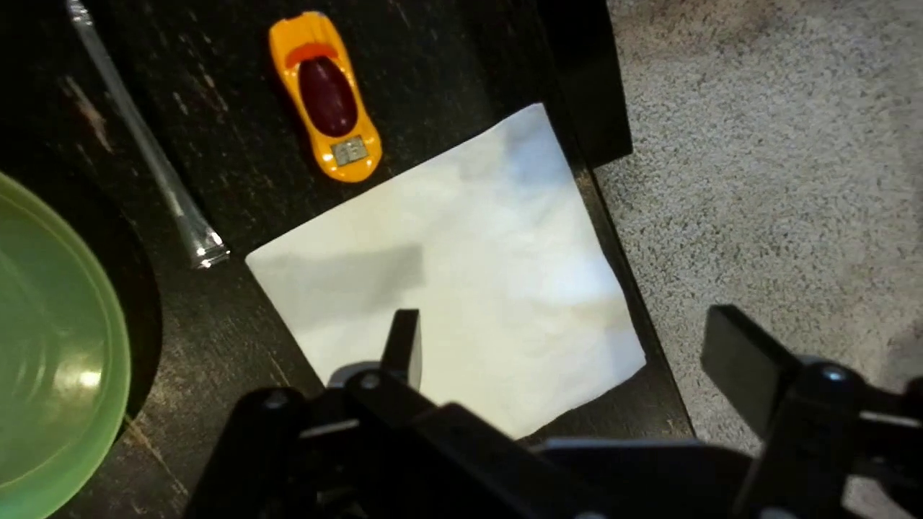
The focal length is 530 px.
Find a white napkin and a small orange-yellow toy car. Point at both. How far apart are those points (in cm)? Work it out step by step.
White napkin: pixel (463, 244), depth ≈ 27.4 cm
Small orange-yellow toy car: pixel (306, 44), depth ≈ 22.5 cm
Gap in the image plane ≈ 10.7 cm
Depth gap = 27.4 − 22.5 = 4.9 cm
Distance = √(gap in the image plane² + depth gap²) = √(10.7² + 4.9²) = 11.8 cm
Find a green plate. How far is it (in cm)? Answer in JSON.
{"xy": [65, 357], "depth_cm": 24.5}
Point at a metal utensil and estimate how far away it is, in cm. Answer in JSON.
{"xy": [206, 249], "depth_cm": 24.8}
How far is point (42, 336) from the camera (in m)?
0.241
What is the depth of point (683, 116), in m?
0.726
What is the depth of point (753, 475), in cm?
7.7
